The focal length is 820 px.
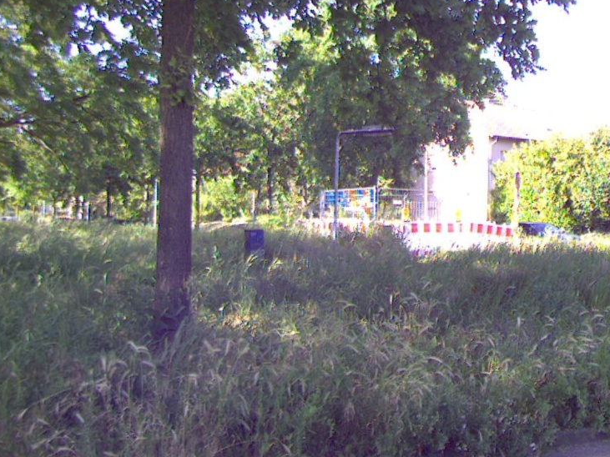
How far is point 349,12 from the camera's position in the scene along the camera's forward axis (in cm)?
810

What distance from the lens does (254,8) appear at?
6.23 metres

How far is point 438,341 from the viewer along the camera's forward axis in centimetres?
666

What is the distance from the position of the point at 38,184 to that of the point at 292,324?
3033 inches

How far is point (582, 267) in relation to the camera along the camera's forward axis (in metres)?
10.0

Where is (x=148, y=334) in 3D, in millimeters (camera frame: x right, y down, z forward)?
(-1160, 763, 6323)

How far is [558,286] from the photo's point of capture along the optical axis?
343 inches

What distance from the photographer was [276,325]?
6.42 m

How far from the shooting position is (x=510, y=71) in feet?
22.9

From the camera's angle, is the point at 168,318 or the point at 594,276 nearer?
the point at 168,318

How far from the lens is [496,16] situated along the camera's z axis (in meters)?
6.92

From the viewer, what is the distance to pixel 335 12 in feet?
22.3

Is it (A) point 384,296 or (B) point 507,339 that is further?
(A) point 384,296

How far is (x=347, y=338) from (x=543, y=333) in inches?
70.0

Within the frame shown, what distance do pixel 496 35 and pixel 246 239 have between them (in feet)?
30.5

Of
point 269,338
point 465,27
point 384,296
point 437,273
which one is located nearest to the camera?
point 269,338

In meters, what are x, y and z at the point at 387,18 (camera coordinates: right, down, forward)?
(0.90, -2.17, 8.73)

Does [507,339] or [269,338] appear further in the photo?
[269,338]

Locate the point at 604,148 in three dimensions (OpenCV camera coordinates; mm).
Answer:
(19419, -4923, 51560)

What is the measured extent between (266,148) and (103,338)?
34693mm

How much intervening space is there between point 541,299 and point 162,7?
177 inches

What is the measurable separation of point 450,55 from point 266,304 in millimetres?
3129

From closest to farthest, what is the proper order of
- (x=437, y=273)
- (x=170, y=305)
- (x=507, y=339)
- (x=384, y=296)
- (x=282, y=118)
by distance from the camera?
(x=507, y=339), (x=170, y=305), (x=384, y=296), (x=437, y=273), (x=282, y=118)
